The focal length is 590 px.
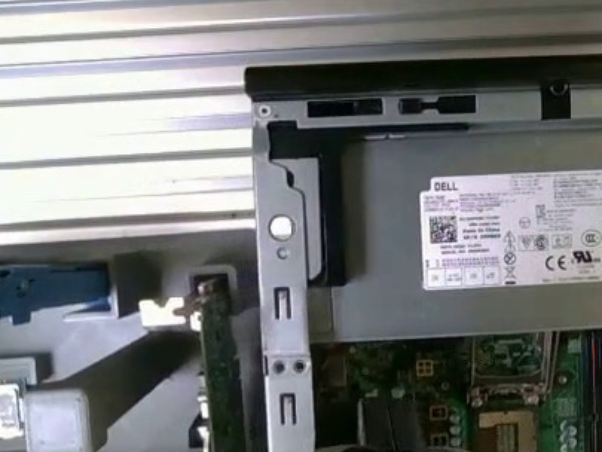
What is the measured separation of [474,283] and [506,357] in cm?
16.2

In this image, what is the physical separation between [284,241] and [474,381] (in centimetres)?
20.7

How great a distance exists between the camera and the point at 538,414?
1.162ft

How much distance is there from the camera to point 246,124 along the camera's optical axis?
0.38m

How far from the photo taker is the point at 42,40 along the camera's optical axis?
39.3cm

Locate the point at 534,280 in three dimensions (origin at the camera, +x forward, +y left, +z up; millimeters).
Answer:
(217, -89, -21)

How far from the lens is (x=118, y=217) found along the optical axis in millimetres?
388

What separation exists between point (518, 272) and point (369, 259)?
57 mm

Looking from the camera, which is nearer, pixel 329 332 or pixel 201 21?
pixel 329 332

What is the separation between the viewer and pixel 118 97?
0.39 meters

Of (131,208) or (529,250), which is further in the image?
(131,208)

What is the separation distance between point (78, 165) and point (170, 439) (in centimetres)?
18.5

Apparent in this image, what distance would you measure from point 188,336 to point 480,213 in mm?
224

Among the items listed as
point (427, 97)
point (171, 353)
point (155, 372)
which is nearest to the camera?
point (427, 97)

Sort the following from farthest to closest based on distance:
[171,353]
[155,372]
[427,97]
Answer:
[171,353], [155,372], [427,97]

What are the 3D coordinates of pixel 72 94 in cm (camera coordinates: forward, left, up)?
(39.1, 14.6, 8.4)

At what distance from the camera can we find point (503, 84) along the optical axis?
0.683 ft

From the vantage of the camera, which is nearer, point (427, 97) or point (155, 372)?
point (427, 97)

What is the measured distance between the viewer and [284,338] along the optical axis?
0.21m

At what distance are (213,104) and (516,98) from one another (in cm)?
22.3

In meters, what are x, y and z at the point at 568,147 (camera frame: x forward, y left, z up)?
(0.217, -0.102, 0.030)

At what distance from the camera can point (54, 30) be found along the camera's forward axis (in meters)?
0.39

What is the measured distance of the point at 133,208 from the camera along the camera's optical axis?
388 millimetres
